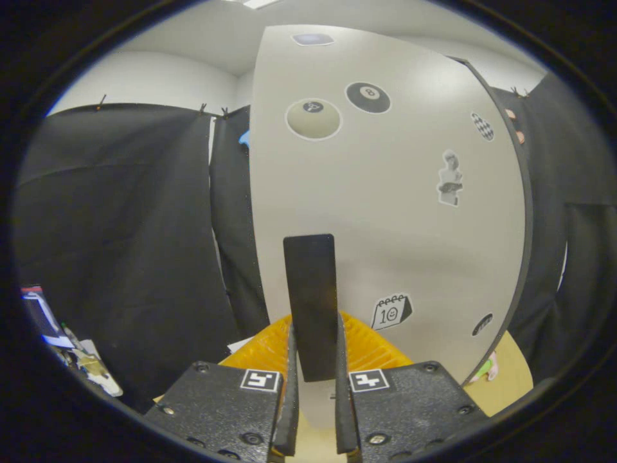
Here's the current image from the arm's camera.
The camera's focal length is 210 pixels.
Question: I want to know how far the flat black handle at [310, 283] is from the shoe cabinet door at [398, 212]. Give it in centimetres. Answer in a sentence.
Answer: Between the flat black handle at [310, 283] and the shoe cabinet door at [398, 212], the distance is 9.4 centimetres.

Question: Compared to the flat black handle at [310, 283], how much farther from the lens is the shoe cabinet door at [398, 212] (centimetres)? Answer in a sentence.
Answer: Depth-wise, the shoe cabinet door at [398, 212] exceeds the flat black handle at [310, 283] by 3.2 centimetres.

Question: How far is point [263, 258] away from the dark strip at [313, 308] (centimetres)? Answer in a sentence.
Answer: Going straight from point [263, 258] to the dark strip at [313, 308] covers 5.6 centimetres.

